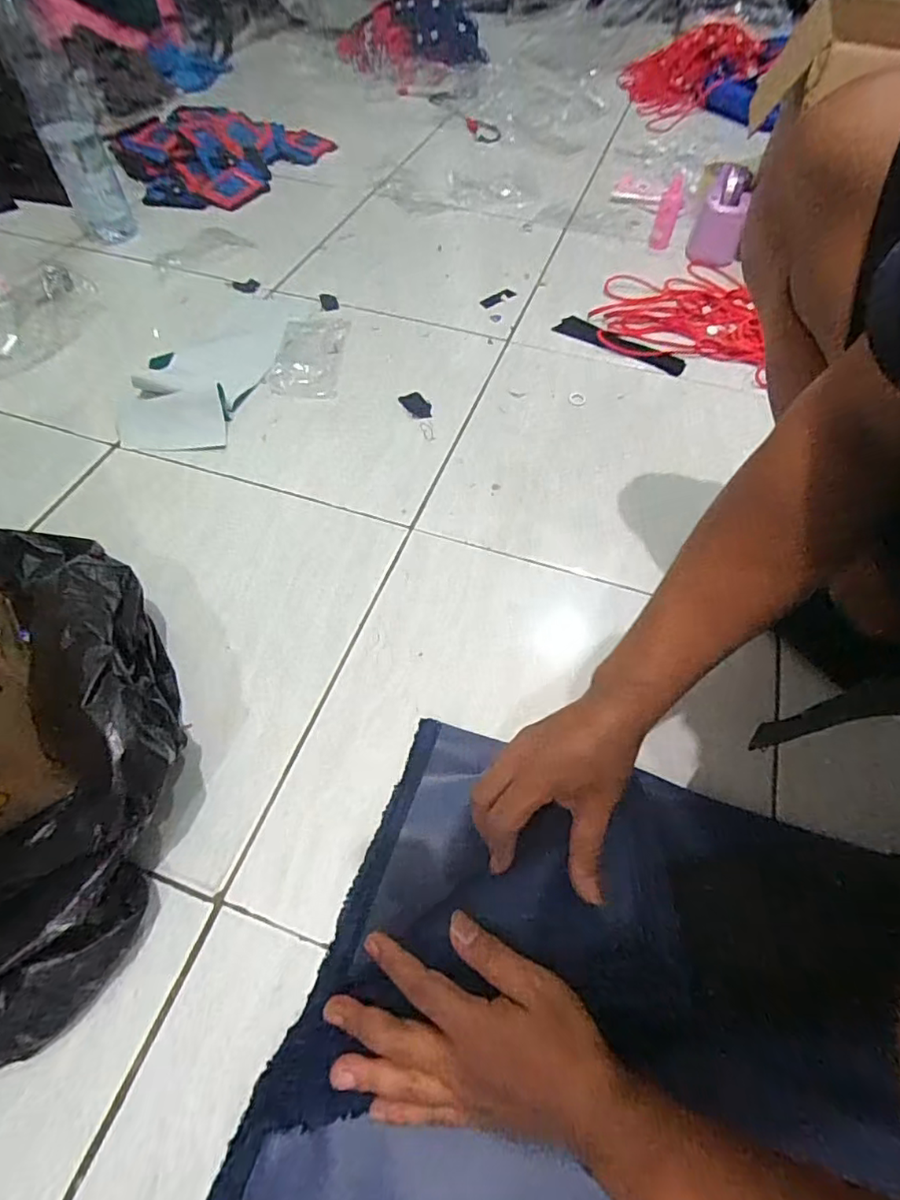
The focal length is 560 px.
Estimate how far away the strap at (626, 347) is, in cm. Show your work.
Edge pixels: (559, 322), (685, 368)
Physical size ≈ 20.3 cm
Apparent size = √((685 - 559)² + (368 - 322)²) = 134 px
Distance = focal length · physical size / apparent size = 560 · 20.3 / 134 = 84.8 cm
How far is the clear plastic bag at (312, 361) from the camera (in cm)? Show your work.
Edge pixels: (319, 313), (319, 399)
Physical size ≈ 12.2 cm
Apparent size = 399 - 313 = 86 px
Distance = focal length · physical size / apparent size = 560 · 12.2 / 86 = 79.4 cm
